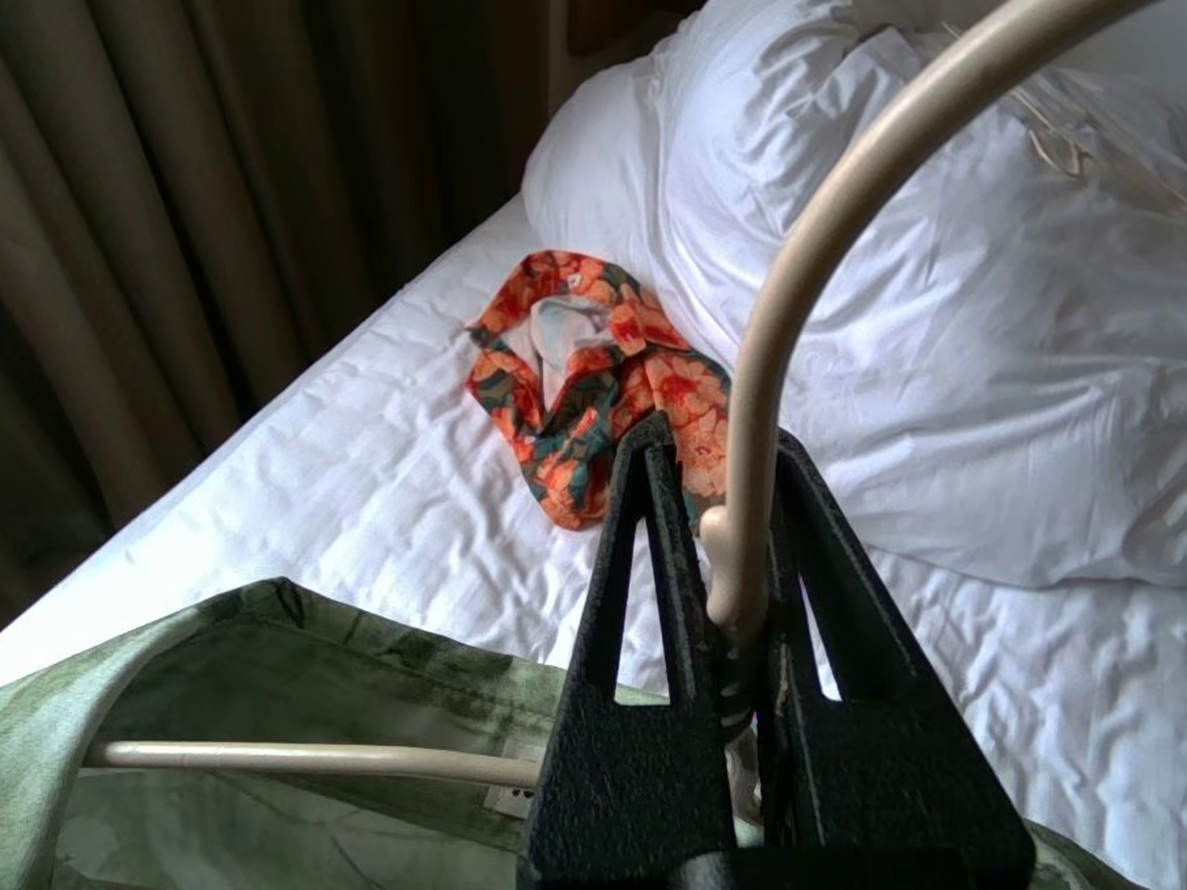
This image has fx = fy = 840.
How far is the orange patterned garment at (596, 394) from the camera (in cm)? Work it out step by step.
Physical size ≈ 22.9 cm
Endpoints: (510, 449), (686, 339)
Size in the image = sqrt((686 - 510)^2 + (449 - 339)^2) = 208 px
Depth = focal length * physical size / size in the image = 840 * 22.9 / 208 = 92.5 cm
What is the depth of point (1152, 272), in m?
0.780
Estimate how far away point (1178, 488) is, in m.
0.777
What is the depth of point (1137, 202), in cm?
79.2
